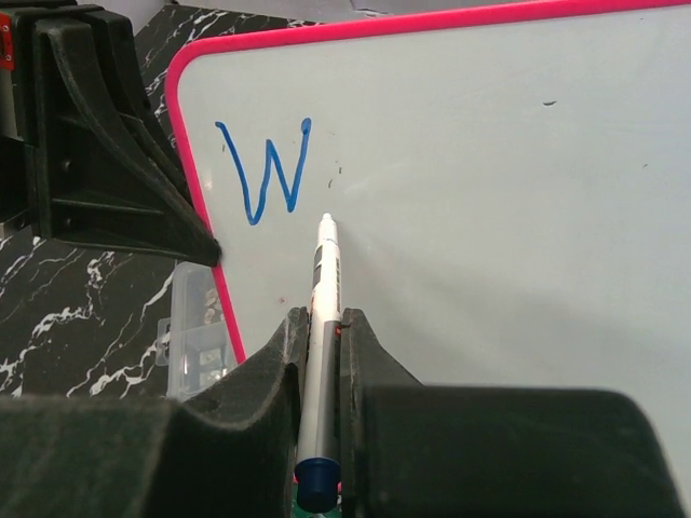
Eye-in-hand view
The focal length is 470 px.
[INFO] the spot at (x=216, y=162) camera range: 21.5 cm
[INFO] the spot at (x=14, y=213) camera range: 21.0 cm
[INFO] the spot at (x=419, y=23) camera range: 17.0 cm
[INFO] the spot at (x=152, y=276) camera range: 46.8 cm
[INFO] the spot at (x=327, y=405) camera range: 10.0 cm
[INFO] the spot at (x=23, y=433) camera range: 3.3 cm
